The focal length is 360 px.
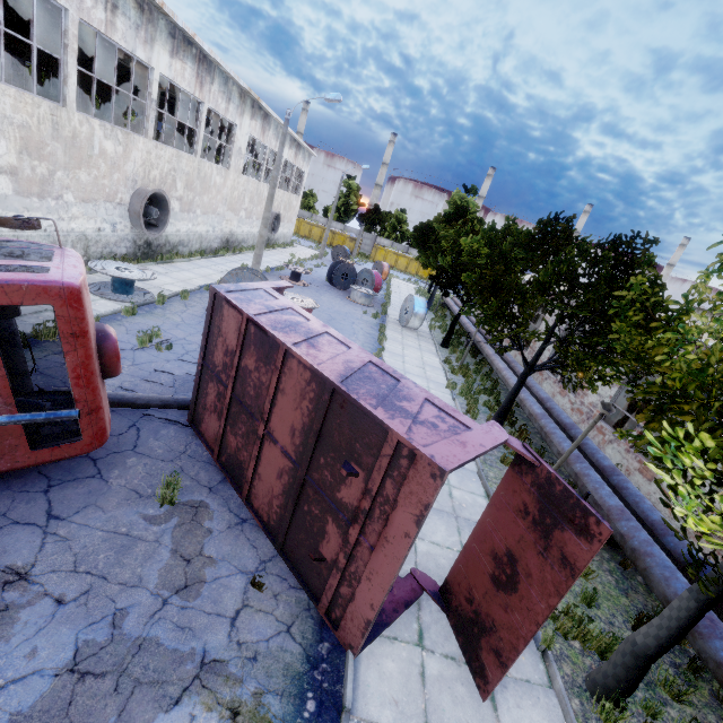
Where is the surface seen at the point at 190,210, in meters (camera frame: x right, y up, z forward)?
(-9.74, 8.58, 20.56)

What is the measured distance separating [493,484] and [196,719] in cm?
781

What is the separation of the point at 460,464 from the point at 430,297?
29.0m

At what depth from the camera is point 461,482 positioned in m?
9.14

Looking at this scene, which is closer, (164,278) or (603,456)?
(603,456)

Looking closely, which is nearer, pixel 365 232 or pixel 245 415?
pixel 245 415

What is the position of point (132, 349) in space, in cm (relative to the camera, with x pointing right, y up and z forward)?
(-631, 33, 997)

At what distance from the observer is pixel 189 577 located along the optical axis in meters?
4.97

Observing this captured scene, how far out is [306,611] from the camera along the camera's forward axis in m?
5.06

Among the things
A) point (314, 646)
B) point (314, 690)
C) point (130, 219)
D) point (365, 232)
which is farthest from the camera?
point (365, 232)

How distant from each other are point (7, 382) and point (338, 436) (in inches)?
172

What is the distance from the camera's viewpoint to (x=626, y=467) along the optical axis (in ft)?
39.4

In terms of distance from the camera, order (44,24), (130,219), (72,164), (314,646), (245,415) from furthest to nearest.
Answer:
(44,24)
(130,219)
(72,164)
(245,415)
(314,646)

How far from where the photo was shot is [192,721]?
12.2ft

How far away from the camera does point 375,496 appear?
14.0 ft

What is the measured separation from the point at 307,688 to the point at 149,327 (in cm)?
1054

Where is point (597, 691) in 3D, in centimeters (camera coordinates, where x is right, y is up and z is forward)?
(324, -455, 498)

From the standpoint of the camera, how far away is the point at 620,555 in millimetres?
8508

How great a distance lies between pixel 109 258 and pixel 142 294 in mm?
3335

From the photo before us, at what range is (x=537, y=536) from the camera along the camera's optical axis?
4.36 metres

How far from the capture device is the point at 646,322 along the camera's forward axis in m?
8.45

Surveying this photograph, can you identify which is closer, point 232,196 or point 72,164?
point 72,164

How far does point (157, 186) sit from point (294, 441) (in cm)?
1760
